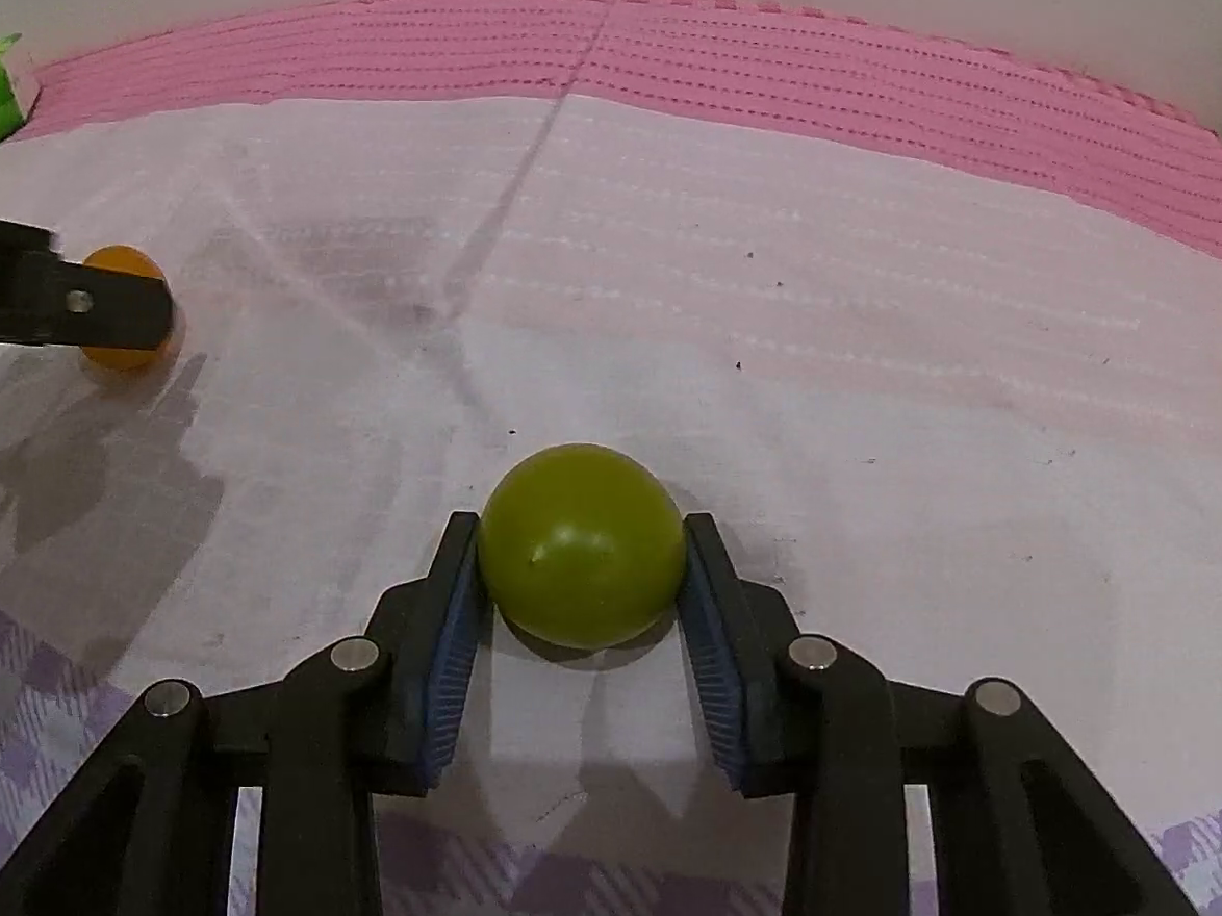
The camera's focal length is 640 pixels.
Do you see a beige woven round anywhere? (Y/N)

N

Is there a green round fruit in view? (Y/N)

Y

